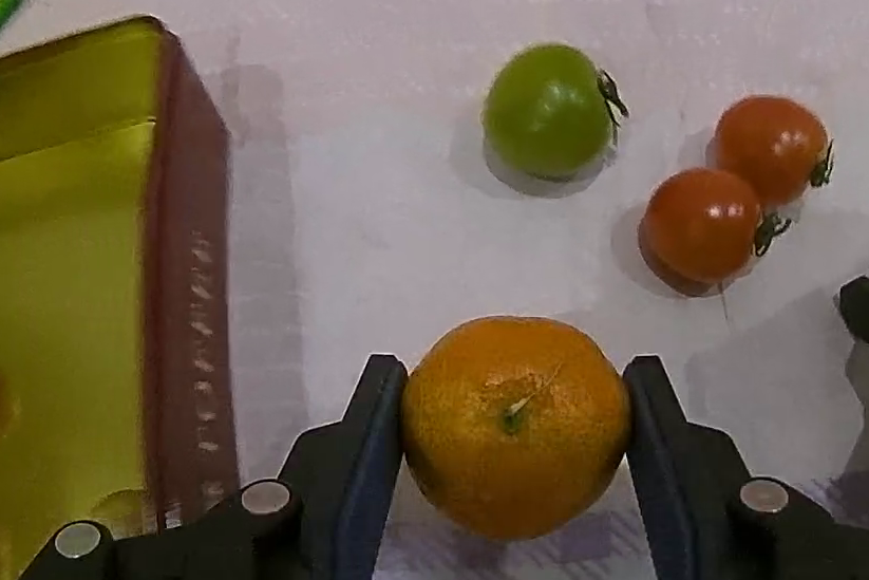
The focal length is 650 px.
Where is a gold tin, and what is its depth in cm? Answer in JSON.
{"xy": [41, 201], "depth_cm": 18.8}
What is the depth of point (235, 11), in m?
0.23
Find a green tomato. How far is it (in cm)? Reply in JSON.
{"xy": [551, 106], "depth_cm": 17.4}
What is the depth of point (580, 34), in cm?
22.3
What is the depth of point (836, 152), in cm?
20.1
